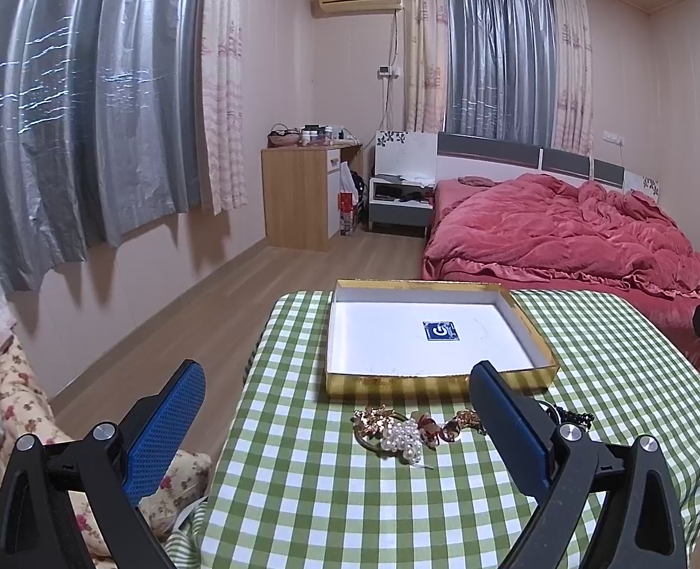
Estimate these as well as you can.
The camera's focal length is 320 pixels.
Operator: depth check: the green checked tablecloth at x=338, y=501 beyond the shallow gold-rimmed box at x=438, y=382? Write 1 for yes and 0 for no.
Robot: 0
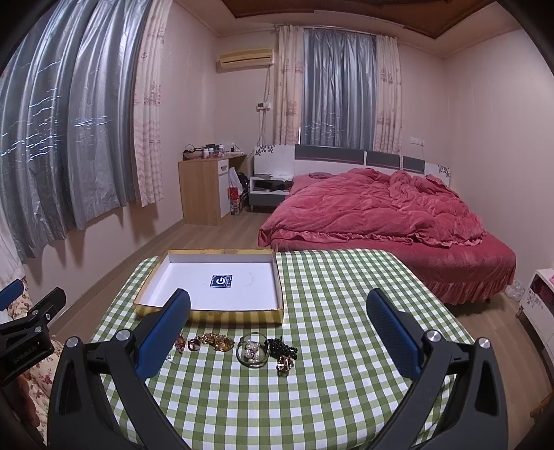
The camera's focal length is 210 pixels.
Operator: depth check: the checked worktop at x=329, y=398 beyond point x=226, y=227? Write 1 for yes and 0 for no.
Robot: 0
